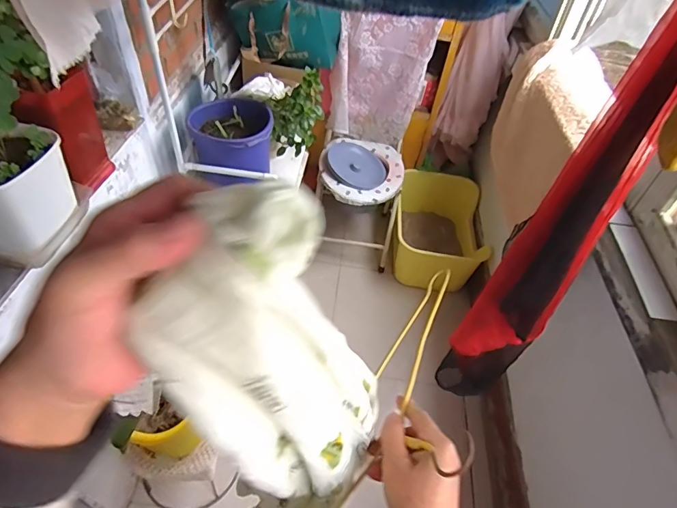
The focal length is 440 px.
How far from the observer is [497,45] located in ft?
5.654

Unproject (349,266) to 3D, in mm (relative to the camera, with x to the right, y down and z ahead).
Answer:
(48, 57, 1968)

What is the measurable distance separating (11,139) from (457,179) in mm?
1993

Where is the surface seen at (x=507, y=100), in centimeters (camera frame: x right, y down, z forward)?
(61.1, -55.4, 157.7)

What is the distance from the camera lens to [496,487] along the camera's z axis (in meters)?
1.411

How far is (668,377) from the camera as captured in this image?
70.3 centimetres

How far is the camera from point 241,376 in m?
0.224

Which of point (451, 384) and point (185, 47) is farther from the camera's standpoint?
point (185, 47)

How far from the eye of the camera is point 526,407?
4.383 feet

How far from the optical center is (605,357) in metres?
1.068

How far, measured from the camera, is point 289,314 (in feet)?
0.702

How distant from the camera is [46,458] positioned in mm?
227

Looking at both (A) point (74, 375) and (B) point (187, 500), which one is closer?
(A) point (74, 375)

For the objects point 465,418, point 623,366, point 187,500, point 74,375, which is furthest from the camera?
point 465,418

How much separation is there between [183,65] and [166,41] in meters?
0.126

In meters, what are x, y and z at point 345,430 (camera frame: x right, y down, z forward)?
(0.006, 0.143, 0.353)

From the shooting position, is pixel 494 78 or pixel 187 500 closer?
pixel 187 500

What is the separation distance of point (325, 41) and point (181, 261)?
156.5 cm

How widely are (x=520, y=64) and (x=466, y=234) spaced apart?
2.821ft

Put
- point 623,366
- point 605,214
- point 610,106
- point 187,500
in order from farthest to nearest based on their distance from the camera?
point 187,500, point 623,366, point 605,214, point 610,106

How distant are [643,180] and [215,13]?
4.779ft

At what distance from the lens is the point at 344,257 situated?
197.4 cm

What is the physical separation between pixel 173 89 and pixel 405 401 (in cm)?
115.0
